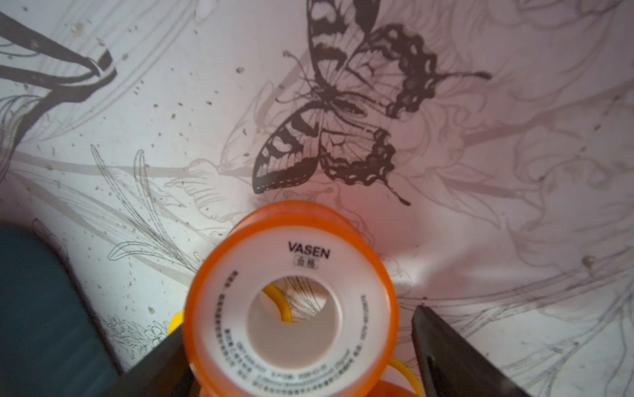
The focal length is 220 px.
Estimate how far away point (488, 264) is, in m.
0.09
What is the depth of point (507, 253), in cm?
8.6
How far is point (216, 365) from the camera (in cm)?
7.7
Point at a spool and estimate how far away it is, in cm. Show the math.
Location: (252, 354)
Opposite edges: (186, 299), (395, 298)
Span in the image = sqrt((395 - 186)^2 + (299 - 298)^2) = 209 px
Physical span ≈ 7.0 cm
Distance from the camera = focal length * physical span / span in the image = 220 * 7.0 / 209 = 7.4 cm
